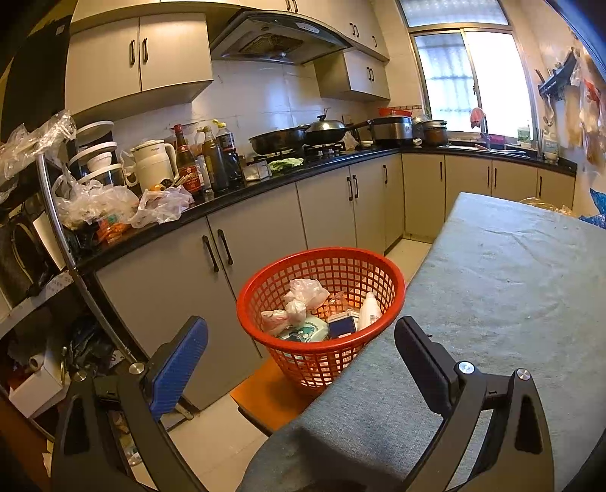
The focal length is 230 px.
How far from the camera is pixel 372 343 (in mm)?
193

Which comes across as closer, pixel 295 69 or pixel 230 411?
pixel 230 411

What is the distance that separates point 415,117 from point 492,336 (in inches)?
84.09

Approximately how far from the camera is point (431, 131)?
1.558 metres

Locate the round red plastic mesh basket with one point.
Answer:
(322,265)

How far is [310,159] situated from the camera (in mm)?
1128

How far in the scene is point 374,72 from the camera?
1.553 metres

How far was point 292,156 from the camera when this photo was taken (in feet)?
3.753

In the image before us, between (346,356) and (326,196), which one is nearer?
(346,356)

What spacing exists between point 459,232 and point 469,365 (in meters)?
0.371

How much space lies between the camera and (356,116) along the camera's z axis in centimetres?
195.1

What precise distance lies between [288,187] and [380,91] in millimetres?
1650

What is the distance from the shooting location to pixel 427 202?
1.596 metres

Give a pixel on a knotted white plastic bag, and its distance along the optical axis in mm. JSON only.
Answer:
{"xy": [306, 293], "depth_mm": 306}

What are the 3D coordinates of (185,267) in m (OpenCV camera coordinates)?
(-0.355, 0.047, 0.651)

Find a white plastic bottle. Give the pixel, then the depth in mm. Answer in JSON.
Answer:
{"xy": [369, 310], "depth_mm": 283}

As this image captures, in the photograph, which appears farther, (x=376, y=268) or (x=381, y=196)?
(x=381, y=196)

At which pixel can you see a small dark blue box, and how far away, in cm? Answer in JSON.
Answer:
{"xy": [342, 326], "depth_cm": 28.0}

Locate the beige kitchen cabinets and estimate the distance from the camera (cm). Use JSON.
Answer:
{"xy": [257, 235], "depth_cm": 82.6}

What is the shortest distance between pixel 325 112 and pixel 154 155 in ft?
4.766

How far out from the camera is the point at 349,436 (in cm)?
12.0

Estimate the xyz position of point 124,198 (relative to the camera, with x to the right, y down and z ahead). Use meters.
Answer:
(-0.566, -0.170, 0.573)
